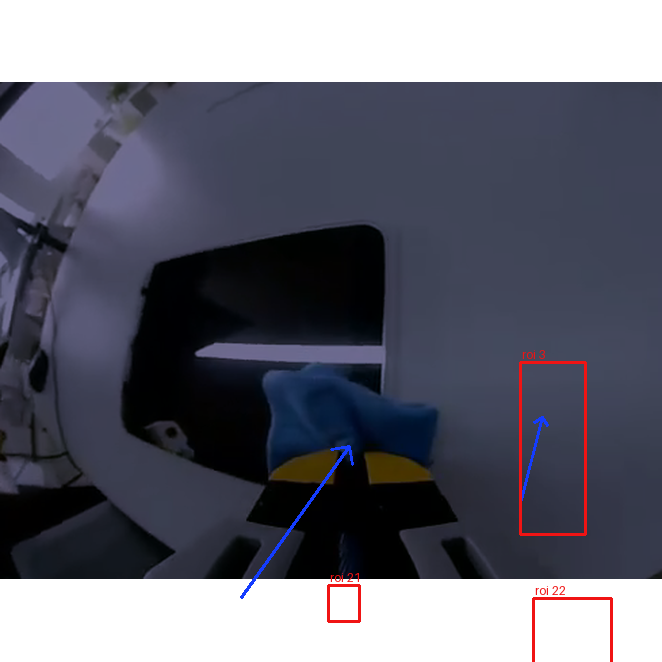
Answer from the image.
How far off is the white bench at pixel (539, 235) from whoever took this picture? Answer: 130 millimetres
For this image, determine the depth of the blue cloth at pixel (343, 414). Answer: 113 millimetres
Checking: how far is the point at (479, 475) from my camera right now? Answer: 112 millimetres
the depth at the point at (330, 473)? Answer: 88 millimetres
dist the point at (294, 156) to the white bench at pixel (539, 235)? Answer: 201 millimetres
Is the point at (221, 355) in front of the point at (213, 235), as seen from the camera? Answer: Yes
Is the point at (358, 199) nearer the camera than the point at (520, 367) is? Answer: No
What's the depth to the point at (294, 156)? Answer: 214 millimetres
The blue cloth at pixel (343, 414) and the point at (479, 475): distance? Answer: 76 millimetres
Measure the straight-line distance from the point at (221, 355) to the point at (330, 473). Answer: 116 millimetres
